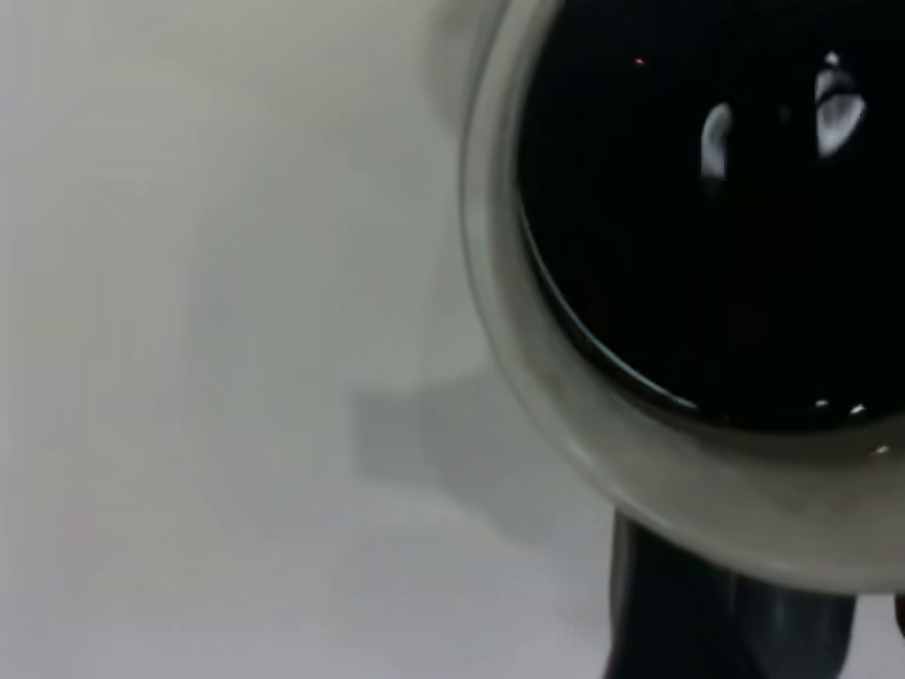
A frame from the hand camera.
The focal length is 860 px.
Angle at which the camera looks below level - 69°
